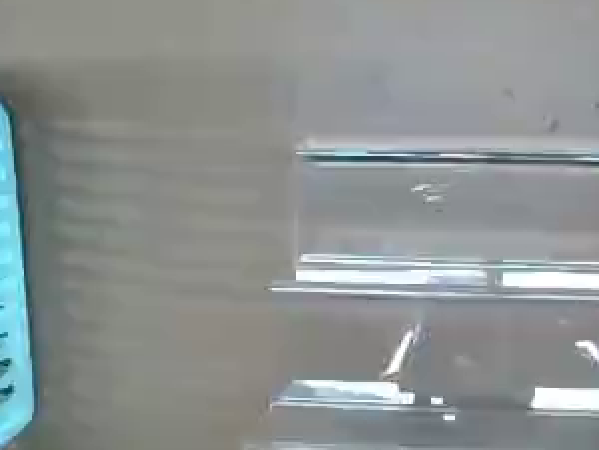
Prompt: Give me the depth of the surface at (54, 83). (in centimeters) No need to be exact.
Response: 59 cm.

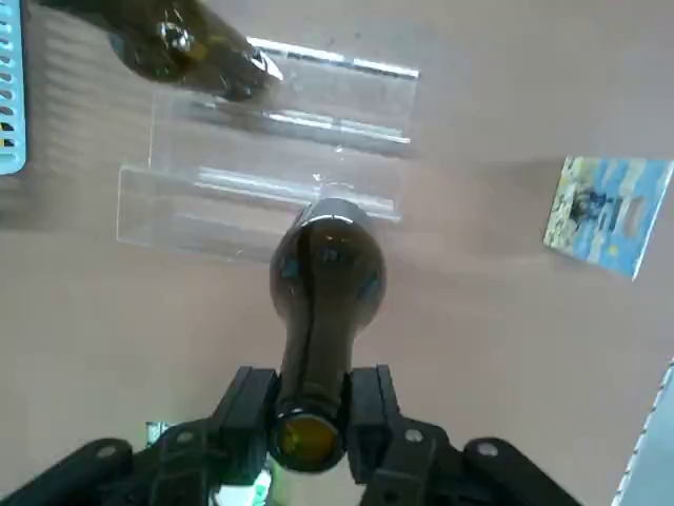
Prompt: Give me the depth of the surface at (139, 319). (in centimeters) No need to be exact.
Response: 60 cm.

